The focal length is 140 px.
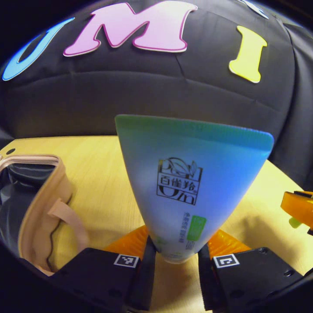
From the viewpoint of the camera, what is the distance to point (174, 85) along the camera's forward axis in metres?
0.34

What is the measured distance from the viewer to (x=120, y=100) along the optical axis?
36.4 cm

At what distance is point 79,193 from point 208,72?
462 millimetres

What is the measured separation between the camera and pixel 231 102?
0.38 m

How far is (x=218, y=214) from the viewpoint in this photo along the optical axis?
0.05 m

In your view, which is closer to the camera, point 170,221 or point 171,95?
point 170,221

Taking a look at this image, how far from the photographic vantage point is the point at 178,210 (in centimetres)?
5.5

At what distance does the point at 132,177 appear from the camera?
0.06 metres

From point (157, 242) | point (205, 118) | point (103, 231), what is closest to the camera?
point (157, 242)

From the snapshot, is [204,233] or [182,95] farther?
[182,95]

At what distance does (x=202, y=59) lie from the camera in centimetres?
28.7

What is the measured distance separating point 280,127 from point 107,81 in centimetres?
71.2

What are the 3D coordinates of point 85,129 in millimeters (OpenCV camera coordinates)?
(-240, -103, 418)

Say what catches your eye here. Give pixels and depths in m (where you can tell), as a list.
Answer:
- beige suitcase (38,204)
- wide blue-green tube (188,182): 0.047 m

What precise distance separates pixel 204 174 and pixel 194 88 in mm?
396

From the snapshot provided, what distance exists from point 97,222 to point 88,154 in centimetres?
22.0

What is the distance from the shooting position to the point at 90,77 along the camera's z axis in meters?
0.30

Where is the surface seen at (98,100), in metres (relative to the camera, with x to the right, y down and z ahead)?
(-0.176, -0.183, 0.356)
